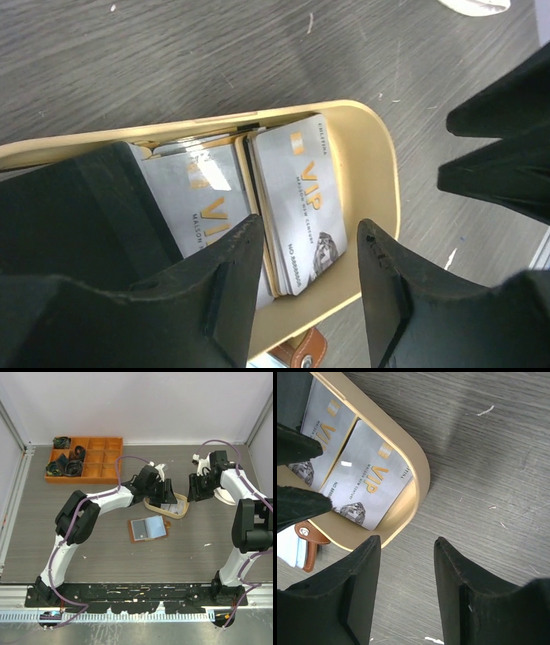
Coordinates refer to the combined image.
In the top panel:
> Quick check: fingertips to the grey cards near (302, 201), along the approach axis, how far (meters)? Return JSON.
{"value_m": 0.025}
